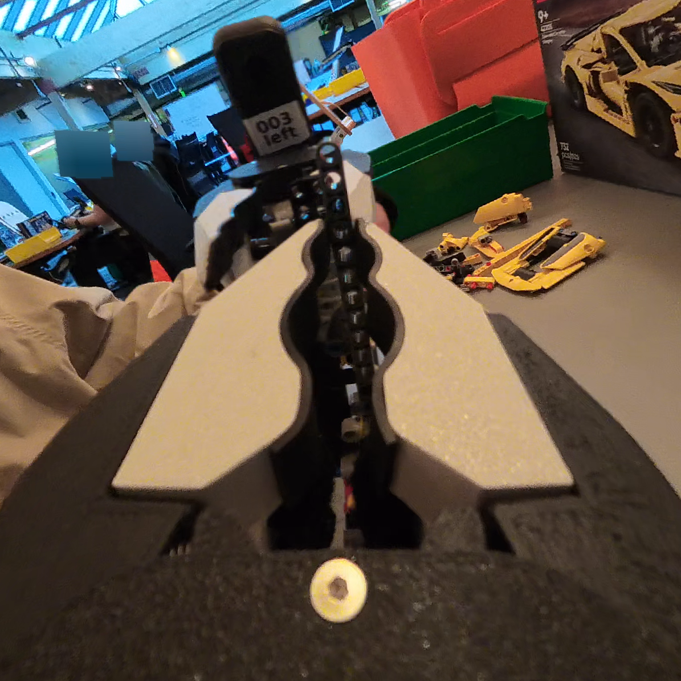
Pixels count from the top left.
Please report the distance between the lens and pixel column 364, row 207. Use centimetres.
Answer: 20.1 cm
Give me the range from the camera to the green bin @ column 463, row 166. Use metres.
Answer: 0.584 m
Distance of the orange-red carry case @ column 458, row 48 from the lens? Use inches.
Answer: 27.1 in
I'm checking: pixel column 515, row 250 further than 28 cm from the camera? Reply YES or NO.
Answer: YES
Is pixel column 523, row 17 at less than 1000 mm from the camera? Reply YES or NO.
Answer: YES
